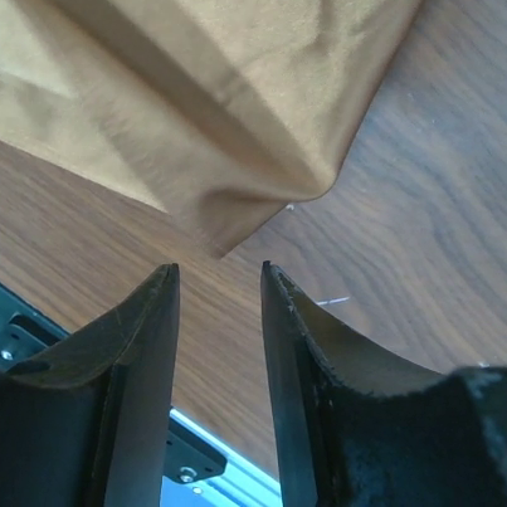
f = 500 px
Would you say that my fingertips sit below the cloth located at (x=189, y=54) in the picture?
yes
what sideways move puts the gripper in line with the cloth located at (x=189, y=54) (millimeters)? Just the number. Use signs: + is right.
-11
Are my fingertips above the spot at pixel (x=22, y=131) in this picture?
no
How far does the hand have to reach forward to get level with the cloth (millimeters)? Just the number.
80
